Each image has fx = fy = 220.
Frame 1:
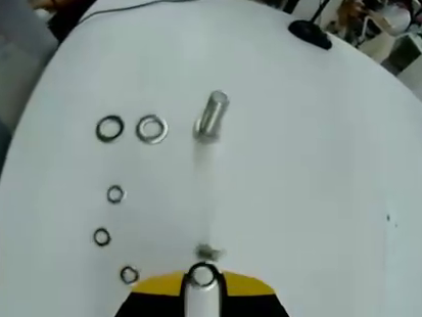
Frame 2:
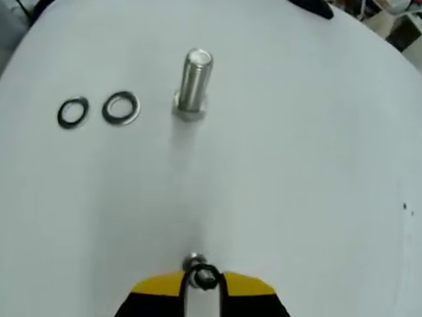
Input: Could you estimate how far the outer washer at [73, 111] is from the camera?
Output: 17.0 cm
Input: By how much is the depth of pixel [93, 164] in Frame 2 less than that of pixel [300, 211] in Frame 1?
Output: 7.8 cm
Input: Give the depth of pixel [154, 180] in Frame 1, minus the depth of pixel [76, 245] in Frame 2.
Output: 7.8 cm
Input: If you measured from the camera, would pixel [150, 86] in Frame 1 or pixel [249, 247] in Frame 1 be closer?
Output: Pixel [249, 247] in Frame 1
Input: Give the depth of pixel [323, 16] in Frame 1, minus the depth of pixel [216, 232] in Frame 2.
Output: 138.3 cm
